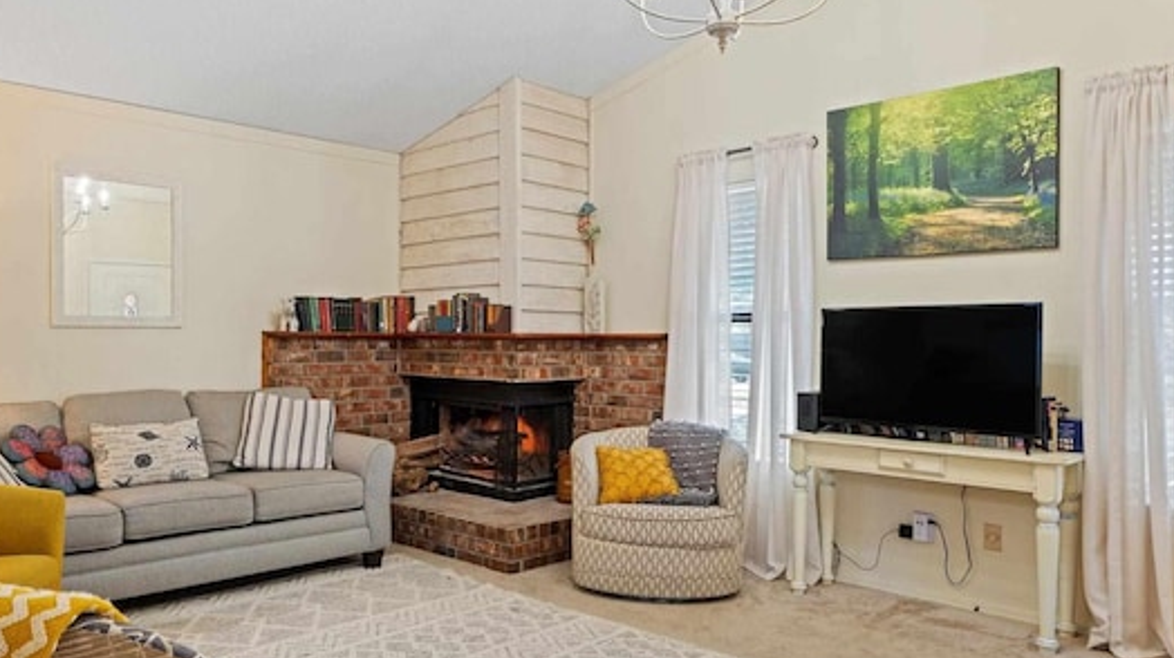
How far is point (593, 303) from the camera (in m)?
5.566
